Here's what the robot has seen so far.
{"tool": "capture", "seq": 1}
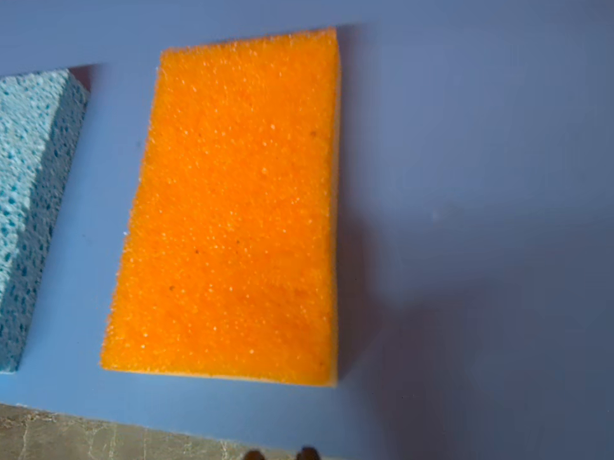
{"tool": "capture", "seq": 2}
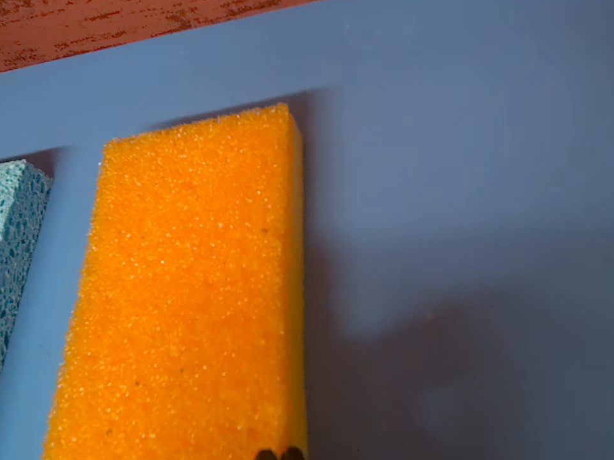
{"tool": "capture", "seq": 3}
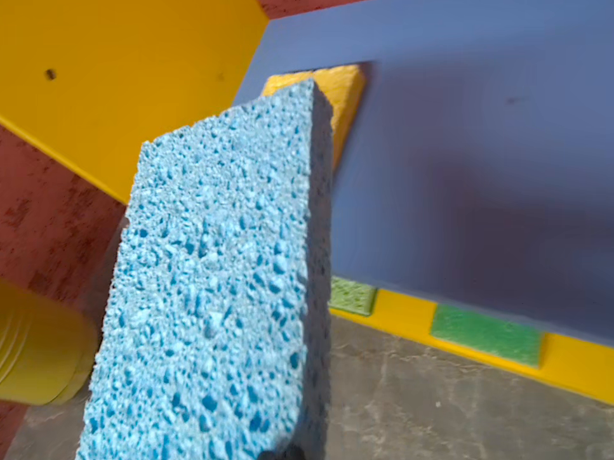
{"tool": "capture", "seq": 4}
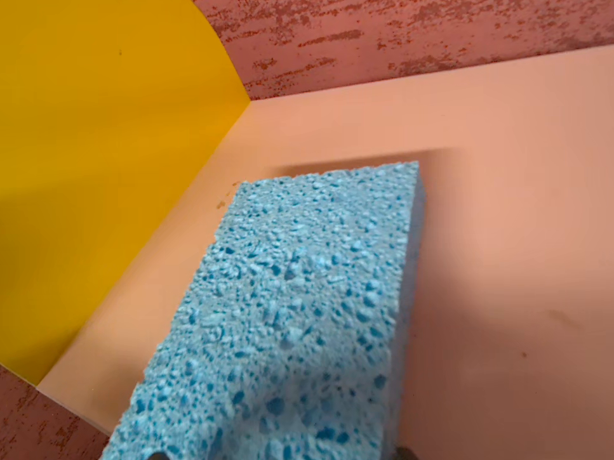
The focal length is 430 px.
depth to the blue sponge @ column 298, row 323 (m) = 0.120
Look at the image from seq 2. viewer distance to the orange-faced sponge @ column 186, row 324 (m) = 0.111
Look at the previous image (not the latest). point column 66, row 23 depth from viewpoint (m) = 0.245
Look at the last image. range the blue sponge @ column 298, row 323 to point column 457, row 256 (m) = 0.059
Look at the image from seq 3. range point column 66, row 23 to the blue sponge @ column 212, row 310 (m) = 0.221
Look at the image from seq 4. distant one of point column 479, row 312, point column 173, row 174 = point column 173, row 174
